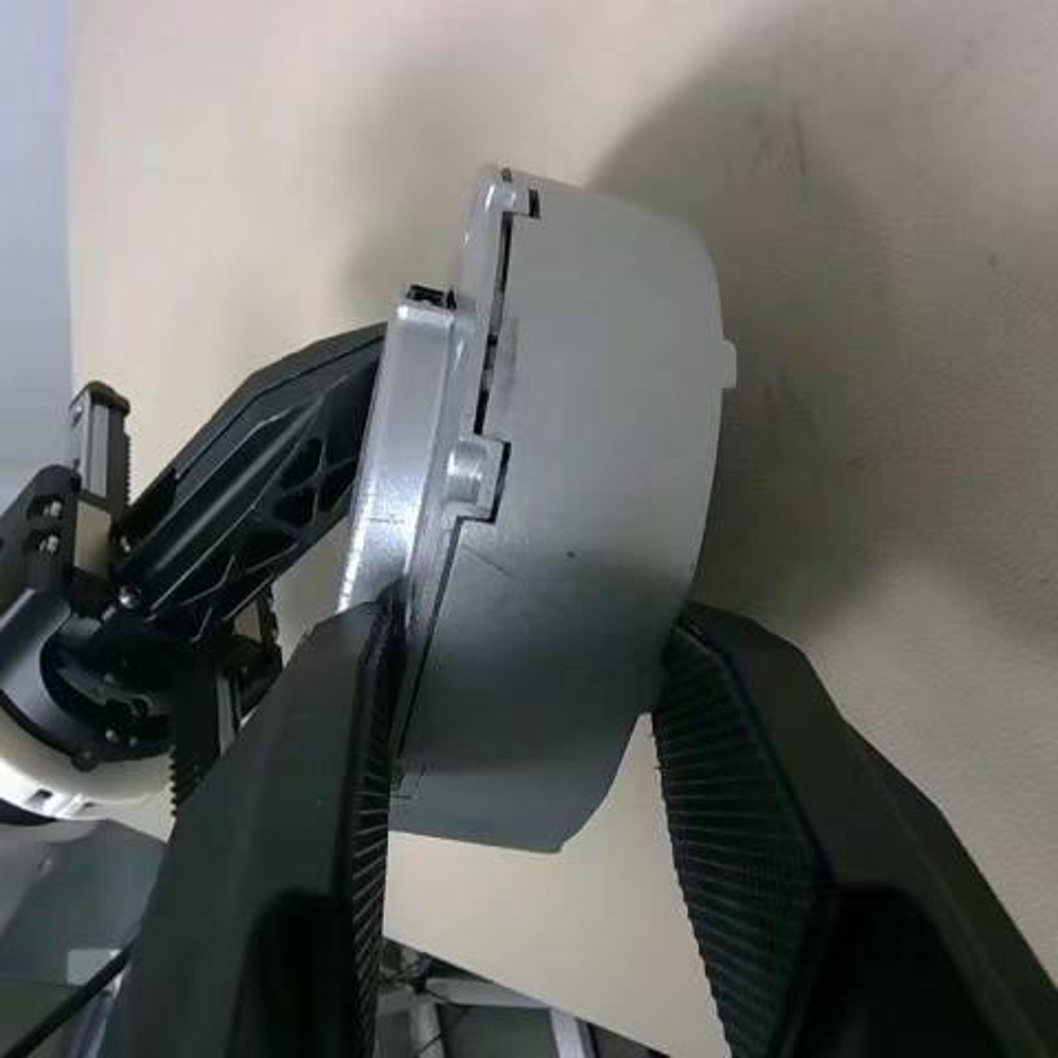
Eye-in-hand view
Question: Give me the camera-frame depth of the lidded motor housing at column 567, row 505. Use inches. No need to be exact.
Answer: Its depth is about 3 in.

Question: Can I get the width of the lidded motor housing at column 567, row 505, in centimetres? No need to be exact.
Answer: Best guess: 4 cm.

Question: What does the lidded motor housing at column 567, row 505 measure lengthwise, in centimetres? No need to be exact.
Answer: Somewhere around 7 cm.

